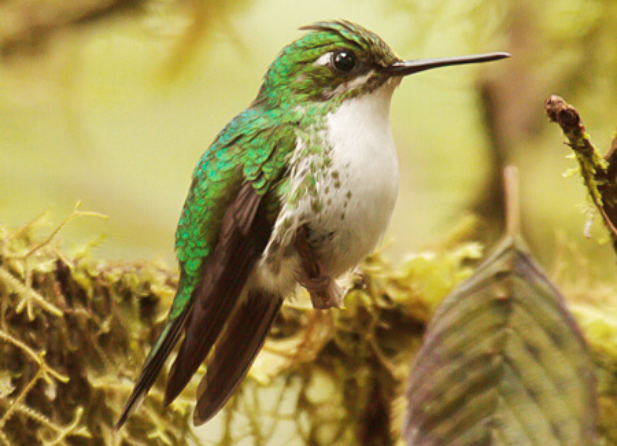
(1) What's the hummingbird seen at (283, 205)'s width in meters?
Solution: 0.029 m
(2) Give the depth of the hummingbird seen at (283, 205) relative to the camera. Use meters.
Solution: 0.174 m
